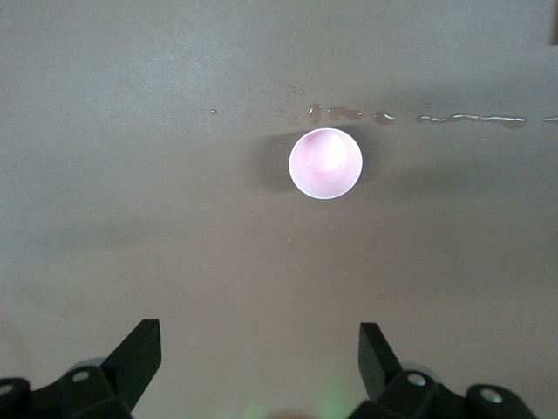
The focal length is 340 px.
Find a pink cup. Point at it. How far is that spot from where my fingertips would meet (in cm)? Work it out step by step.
Where the fingertips would meet: pixel (260, 341), depth ≈ 16.4 cm
Pink cup: pixel (326, 157), depth ≈ 42.9 cm
Forward = object depth − fingertip depth = 42.9 − 16.4 = 26.5 cm
Right of the fingertips ≈ 6.7 cm
Down from the fingertips ≈ -13.3 cm
Distance = √(forward² + right² + down²) = √(26.5² + 6.7² + (-13.3)²) = 30.4 cm
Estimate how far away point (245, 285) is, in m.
0.515
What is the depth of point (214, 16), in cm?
38.8
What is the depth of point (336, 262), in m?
0.495
